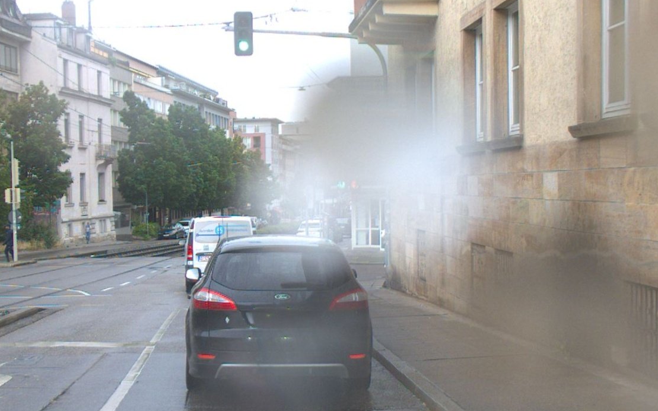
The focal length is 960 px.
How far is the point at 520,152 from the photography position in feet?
41.1

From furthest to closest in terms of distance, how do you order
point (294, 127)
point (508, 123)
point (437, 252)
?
point (294, 127)
point (437, 252)
point (508, 123)

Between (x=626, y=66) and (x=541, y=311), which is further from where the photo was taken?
(x=541, y=311)

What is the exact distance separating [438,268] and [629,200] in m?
8.73

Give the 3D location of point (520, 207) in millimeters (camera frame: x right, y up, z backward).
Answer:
(2462, -22, -12593)

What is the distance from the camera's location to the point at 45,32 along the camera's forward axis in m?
70.9

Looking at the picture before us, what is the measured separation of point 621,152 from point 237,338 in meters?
4.03

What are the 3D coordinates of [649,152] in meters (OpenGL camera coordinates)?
(2.82, 0.45, -8.68)

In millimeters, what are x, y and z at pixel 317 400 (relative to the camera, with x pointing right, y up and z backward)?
(-99, -1644, -8471)

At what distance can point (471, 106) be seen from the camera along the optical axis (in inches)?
606

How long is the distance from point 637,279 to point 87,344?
24.4 ft

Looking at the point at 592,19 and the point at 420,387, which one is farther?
the point at 592,19

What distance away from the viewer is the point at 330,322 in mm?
8409

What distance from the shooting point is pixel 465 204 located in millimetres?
15540

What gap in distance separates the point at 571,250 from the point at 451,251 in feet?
19.6

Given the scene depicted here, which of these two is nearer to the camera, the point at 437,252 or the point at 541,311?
the point at 541,311

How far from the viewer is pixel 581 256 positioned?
34.1ft

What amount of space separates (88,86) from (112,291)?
52.7 m

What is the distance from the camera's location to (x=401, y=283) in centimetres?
2186

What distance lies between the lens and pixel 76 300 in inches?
853

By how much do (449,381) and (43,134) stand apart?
5448 cm

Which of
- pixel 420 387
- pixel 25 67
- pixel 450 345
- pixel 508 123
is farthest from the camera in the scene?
pixel 25 67

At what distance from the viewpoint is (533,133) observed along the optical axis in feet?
39.5
